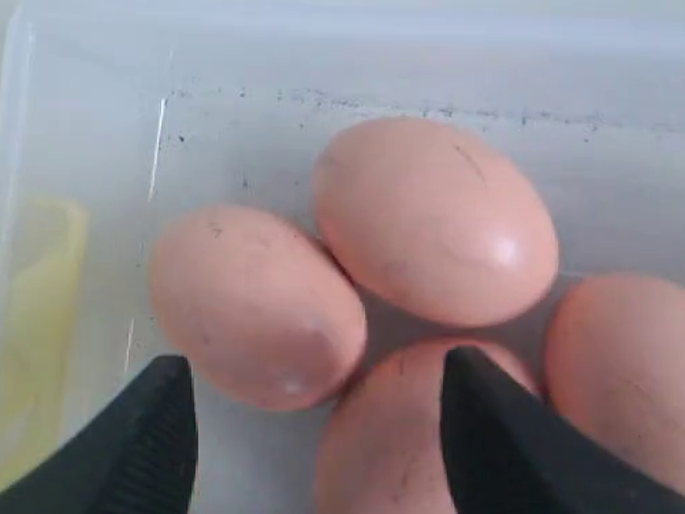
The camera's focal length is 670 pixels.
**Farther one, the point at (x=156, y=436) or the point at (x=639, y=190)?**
The point at (x=639, y=190).

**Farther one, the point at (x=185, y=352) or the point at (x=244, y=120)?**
The point at (x=244, y=120).

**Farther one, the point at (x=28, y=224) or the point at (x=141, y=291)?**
The point at (x=141, y=291).

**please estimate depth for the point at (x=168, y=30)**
200 millimetres.

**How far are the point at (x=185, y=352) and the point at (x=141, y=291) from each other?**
47 millimetres.

